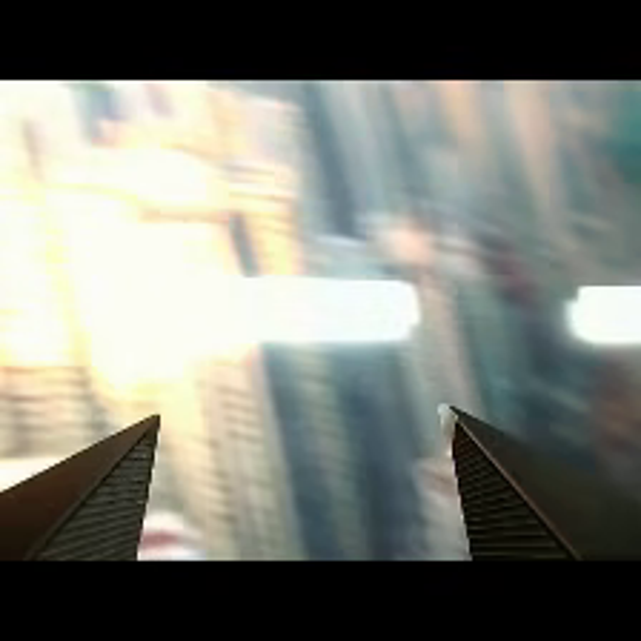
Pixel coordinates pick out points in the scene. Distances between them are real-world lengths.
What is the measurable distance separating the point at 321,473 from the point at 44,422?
17.2cm

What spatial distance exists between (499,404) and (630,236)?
204 millimetres

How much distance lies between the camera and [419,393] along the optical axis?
47.9cm

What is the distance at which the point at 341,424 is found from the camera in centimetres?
45.2

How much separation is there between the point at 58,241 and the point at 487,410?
31.2cm

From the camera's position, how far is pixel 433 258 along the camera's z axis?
0.498m

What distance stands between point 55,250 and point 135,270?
47mm

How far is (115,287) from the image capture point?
408mm

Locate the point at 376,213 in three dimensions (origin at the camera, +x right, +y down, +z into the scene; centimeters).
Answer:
(5.6, -8.5, 49.3)

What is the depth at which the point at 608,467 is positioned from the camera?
530 millimetres

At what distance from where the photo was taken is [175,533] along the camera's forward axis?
1.305 ft

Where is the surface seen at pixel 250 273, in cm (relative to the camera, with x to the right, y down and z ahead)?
(-3.1, -3.7, 44.2)

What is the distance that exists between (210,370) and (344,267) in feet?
0.391

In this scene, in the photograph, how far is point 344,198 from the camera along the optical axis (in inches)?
18.83

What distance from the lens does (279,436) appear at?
0.434 meters

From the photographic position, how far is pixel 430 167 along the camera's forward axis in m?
0.511

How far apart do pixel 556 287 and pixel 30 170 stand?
1.277ft

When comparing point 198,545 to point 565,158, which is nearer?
point 198,545

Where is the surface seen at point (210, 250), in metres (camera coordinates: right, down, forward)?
(-0.056, -0.051, 0.435)

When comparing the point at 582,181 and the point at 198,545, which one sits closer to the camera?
the point at 198,545
